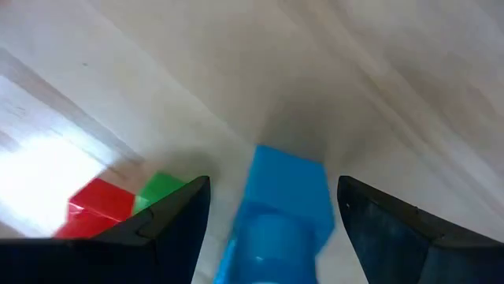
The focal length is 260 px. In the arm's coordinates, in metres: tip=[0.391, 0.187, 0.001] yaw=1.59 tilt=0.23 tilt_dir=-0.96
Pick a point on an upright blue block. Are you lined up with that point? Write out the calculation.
Upright blue block: pixel (279, 209)
Where the gripper would land: (277, 188)
Error right in the picture ≈ 0.003 m
Error up in the picture ≈ 0.009 m, ignoring height (the point only appears below the landing spot because of the viewpoint)
Picture right, in the arm's axes = (cos(yaw), sin(yaw)) = (cos(1.59), sin(1.59)) = (-0.019, 1.000)
Picture up, in the arm's axes = (-sin(yaw), cos(yaw)) = (-1.000, -0.019)
Move = error right × picture right + error up × picture up = 0.003 × (-0.019, 1.000) + 0.009 × (-1.000, -0.019) = (-0.009, 0.003) m
Target = tip + move = (0.391, 0.187) + (-0.009, 0.003) = (0.382, 0.190) m
Length of the move = √((-0.009)² + 0.003²) = 0.009 m
Lined up (within 0.02 m)? 0.009 < 0.02, so yes
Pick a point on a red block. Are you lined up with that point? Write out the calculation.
Red block: pixel (98, 205)
Where the gripper would land: (277, 188)
Error right in the picture ≈ -0.085 m
Error up in the picture ≈ -0.015 m
Picture right, in the arm's axes = (cos(yaw), sin(yaw)) = (cos(1.59), sin(1.59)) = (-0.019, 1.000)
Picture up, in the arm's axes = (-sin(yaw), cos(yaw)) = (-1.000, -0.019)
Move = error right × picture right + error up × picture up = -0.085 × (-0.019, 1.000) + (-0.015) × (-1.000, -0.019) = (0.017, -0.085) m
Target = tip + move = (0.391, 0.187) + (0.017, -0.085) = (0.408, 0.102) m
Length of the move = √(0.017² + (-0.085)²) = 0.087 m
Lined up (within 0.02 m)? 0.087 ≥ 0.02, so no
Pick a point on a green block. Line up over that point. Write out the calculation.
Green block: pixel (161, 189)
Where the gripper would land: (277, 188)
Error right in the picture ≈ -0.054 m
Error up in the picture ≈ -0.006 m
Picture right, in the arm's axes = (cos(yaw), sin(yaw)) = (cos(1.59), sin(1.59)) = (-0.019, 1.000)
Picture up, in the arm's axes = (-sin(yaw), cos(yaw)) = (-1.000, -0.019)
Move = error right × picture right + error up × picture up = -0.054 × (-0.019, 1.000) + (-0.006) × (-1.000, -0.019) = (0.007, -0.054) m
Target = tip + move = (0.391, 0.187) + (0.007, -0.054) = (0.398, 0.133) m
Length of the move = √(0.007² + (-0.054)²) = 0.054 m
Lined up to begin with (within 0.02 m)? 0.054 ≥ 0.02, so no
